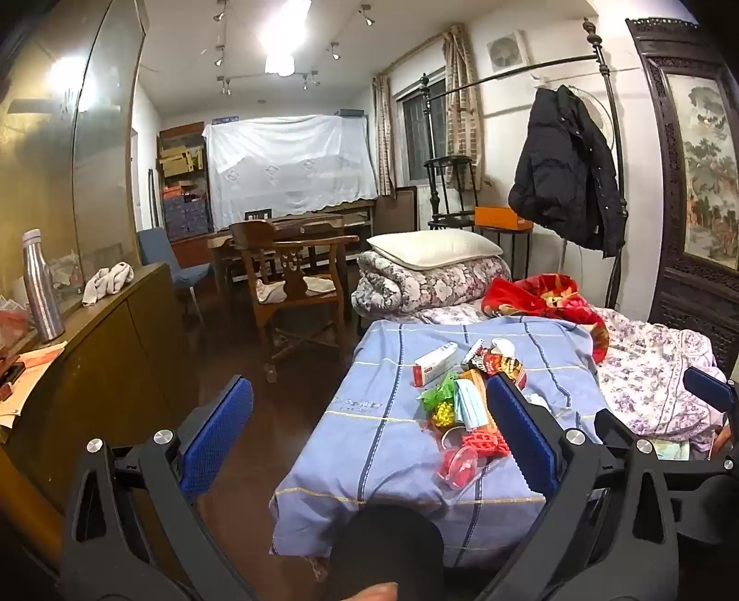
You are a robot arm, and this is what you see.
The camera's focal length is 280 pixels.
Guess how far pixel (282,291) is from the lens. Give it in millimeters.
1232 mm.

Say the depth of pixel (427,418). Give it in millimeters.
406 mm.

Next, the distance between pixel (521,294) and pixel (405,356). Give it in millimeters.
839 mm.

